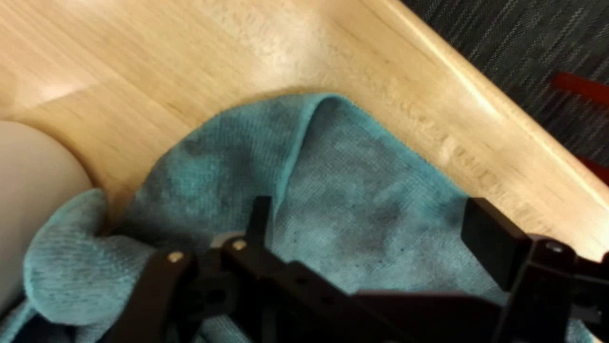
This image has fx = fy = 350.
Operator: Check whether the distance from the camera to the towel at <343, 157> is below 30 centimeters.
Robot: yes
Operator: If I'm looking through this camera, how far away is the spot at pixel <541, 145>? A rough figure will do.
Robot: Depth: 15 centimeters.
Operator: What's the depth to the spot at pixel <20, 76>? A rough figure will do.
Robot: Around 18 centimeters.
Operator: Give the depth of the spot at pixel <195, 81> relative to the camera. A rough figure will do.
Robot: Looks like 16 centimeters.
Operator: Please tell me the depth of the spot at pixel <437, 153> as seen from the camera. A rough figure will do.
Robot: Maybe 16 centimeters.
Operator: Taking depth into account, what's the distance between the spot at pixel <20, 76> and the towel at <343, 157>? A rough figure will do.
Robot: About 17 centimeters, straight-line.
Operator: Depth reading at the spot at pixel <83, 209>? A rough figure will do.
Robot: Roughly 15 centimeters from the viewpoint.
